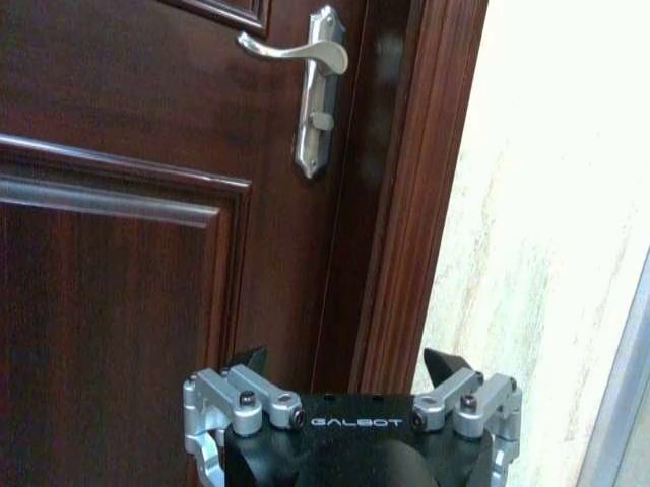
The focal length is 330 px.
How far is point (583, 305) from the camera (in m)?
0.54
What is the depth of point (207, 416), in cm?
15.4
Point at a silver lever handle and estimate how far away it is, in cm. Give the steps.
Location: (328, 53)
Endpoints: (246, 50), (348, 59)
Apparent size = √((348 − 246)² + (59 − 50)²) = 102 px
Actual size ≈ 11.1 cm
Depth = focal length × actual size / apparent size = 330 × 11.1 / 102 = 35.9 cm
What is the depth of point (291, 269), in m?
0.44
